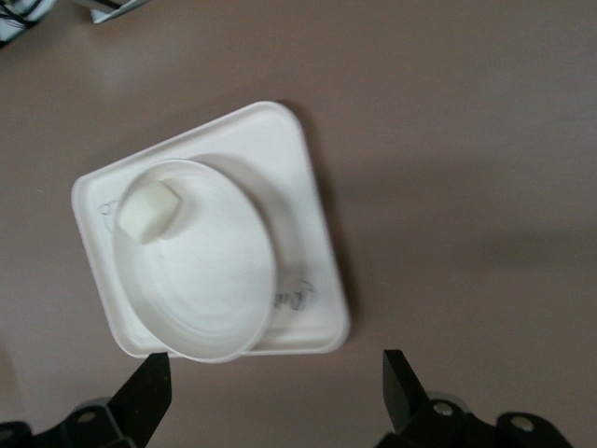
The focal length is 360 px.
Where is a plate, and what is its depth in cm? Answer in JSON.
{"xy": [200, 284], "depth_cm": 37.7}
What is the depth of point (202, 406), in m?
0.412
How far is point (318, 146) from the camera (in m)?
0.295
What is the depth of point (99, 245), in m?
0.440
